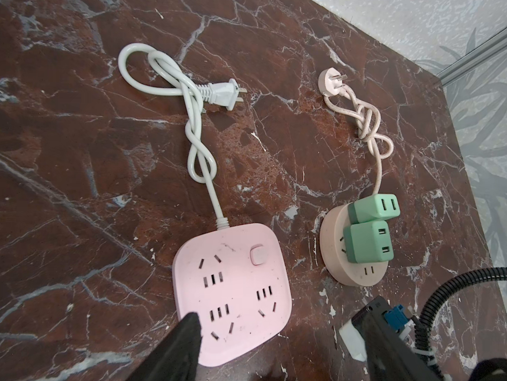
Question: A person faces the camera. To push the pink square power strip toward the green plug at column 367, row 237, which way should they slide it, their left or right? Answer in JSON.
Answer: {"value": "left"}

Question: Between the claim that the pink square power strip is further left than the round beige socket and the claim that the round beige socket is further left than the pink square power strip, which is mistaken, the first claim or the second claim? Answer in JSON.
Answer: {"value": "the second claim"}

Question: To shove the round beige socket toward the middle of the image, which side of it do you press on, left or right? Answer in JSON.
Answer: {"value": "right"}

